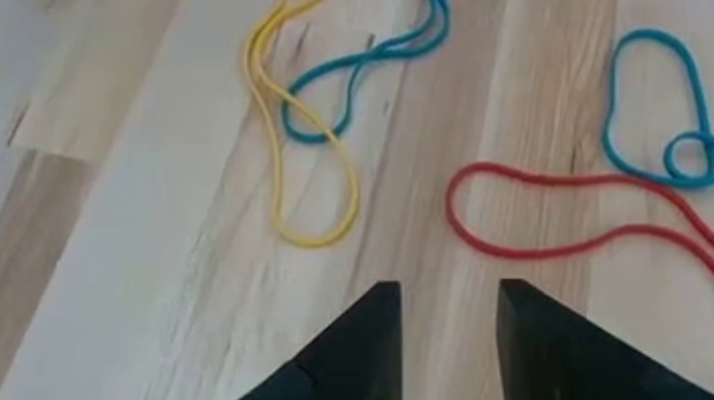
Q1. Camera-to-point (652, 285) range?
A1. About 21.0 centimetres.

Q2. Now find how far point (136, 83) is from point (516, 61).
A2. About 14.8 centimetres.

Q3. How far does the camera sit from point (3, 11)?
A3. About 27.9 centimetres.

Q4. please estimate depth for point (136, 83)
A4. About 25.9 centimetres.

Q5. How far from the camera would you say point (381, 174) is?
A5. About 23.5 centimetres.

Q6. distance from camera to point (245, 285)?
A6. About 22.0 centimetres.

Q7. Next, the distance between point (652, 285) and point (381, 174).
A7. About 9.9 centimetres.

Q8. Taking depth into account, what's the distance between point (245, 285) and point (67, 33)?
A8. About 13.5 centimetres.

